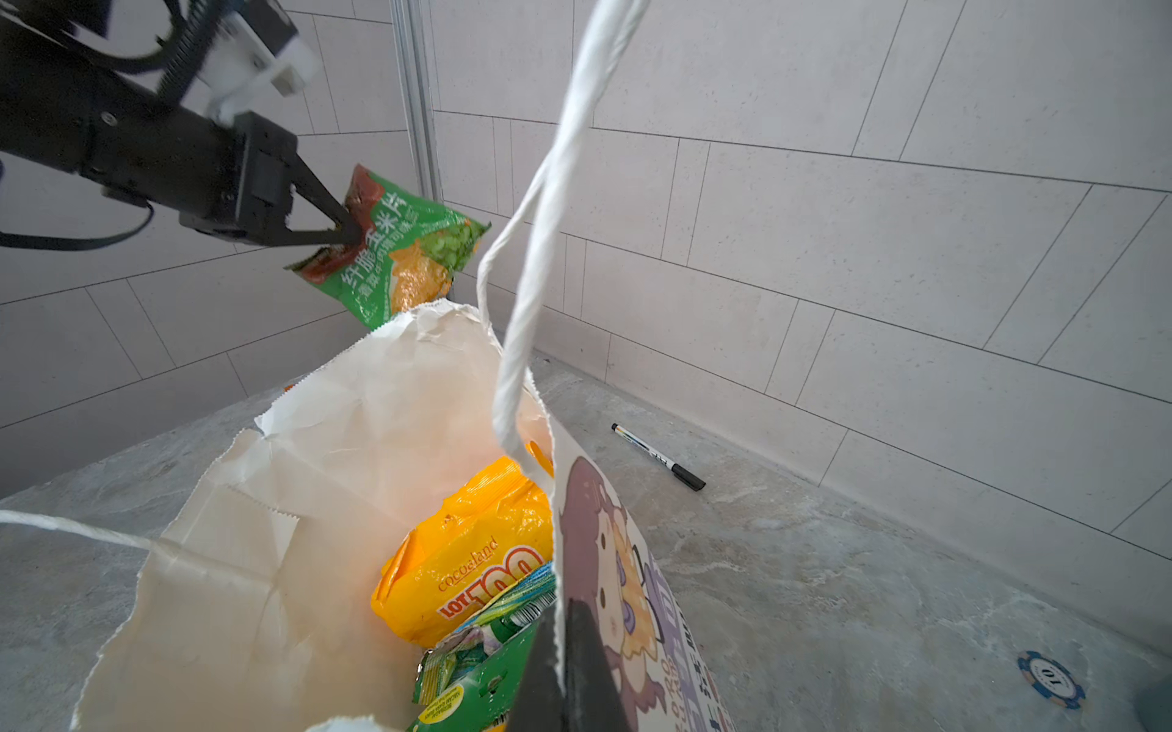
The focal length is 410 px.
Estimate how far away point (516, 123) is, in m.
0.60
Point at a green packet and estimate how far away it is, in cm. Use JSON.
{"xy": [384, 276], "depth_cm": 35.5}
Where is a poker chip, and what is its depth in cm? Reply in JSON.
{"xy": [1044, 672], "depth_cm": 34.7}
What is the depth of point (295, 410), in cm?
25.9
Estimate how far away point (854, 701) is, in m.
0.33
